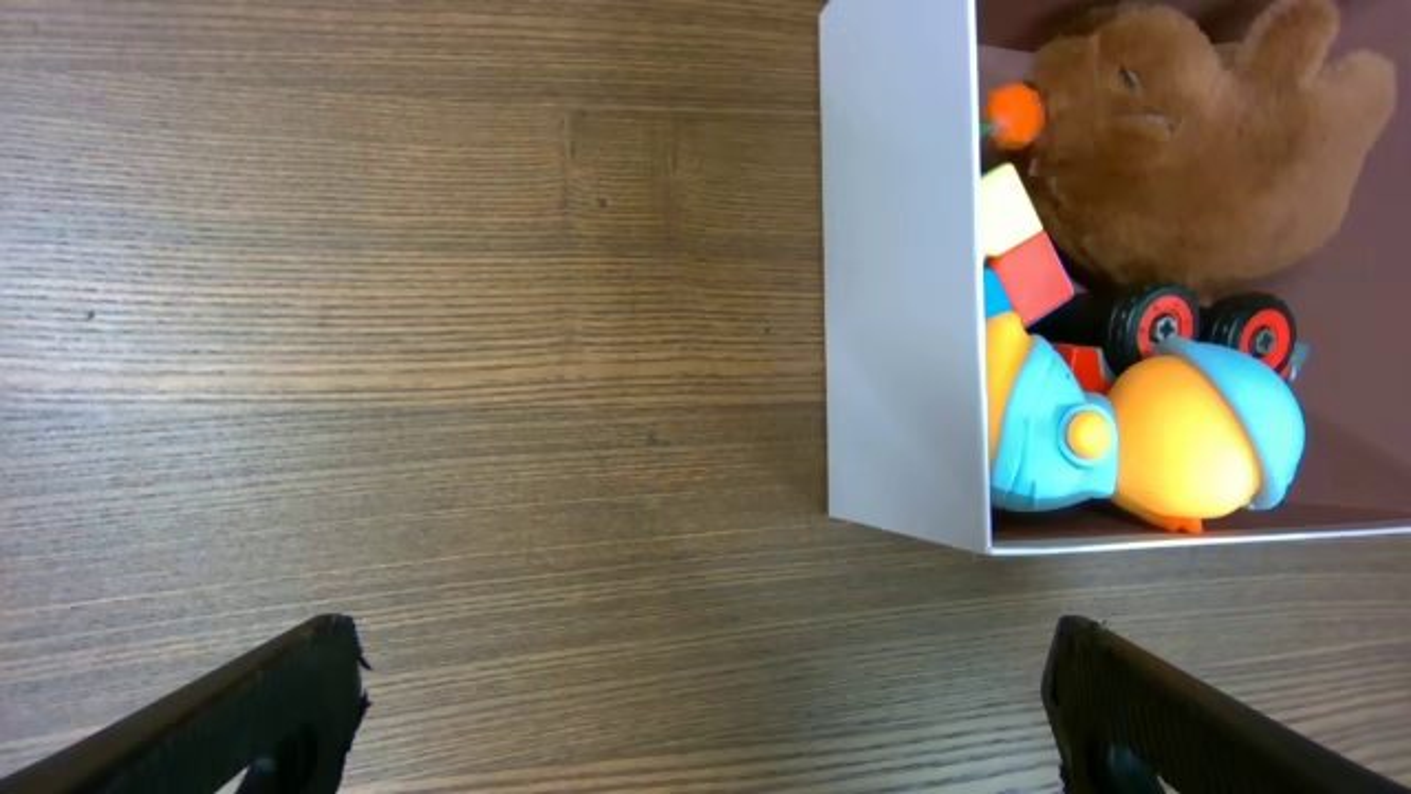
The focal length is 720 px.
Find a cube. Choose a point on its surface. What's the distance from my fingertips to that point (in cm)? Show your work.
Where the fingertips would meet: at (700, 652), depth ≈ 9.5 cm
Cube: at (1030, 274), depth ≈ 22.9 cm
Ahead = object depth − fingertip depth = 22.9 − 9.5 = 13.4 cm
Right of the fingertips ≈ 10.5 cm
Down from the fingertips ≈ -7.4 cm
Straight-line distance = √(ahead² + right² + down²) = √(13.4² + 10.5² + (-7.4)²) = 18.6 cm
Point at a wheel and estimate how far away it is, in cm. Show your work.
Pixel: (1251, 327)
Opposite edges: (1213, 306), (1296, 342)
Apparent span = √((1296 − 1213)² + (342 − 306)²) = 90 px
Real span ≈ 3.1 cm
Depth = focal length × real span / apparent span = 720 × 3.1 / 90 = 24.8 cm
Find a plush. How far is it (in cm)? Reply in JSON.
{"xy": [1198, 153], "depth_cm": 22.7}
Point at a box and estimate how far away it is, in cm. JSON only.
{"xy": [909, 67], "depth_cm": 20.5}
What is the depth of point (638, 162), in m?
0.25
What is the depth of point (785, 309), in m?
0.26
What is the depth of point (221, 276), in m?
0.22
